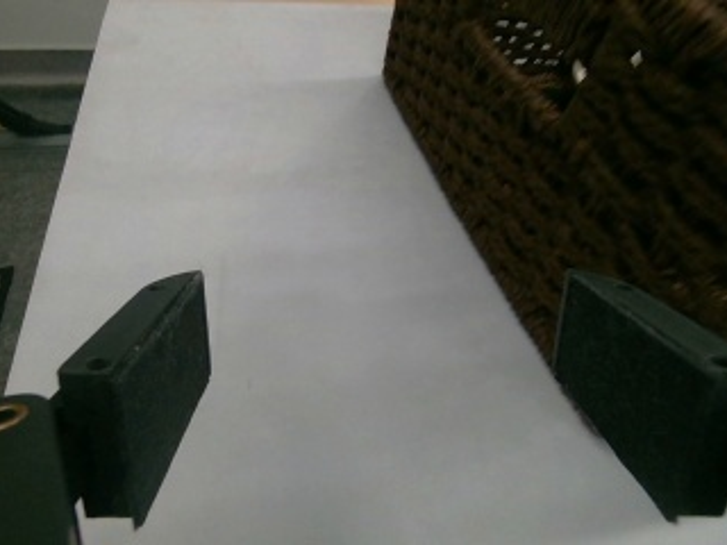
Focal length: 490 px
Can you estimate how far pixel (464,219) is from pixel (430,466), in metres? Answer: 0.123
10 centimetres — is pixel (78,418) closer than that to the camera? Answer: Yes.
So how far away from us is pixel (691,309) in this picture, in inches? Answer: 5.4
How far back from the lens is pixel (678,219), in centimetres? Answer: 13.9
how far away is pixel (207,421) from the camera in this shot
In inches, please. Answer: 6.4
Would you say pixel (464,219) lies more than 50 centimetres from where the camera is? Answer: No.
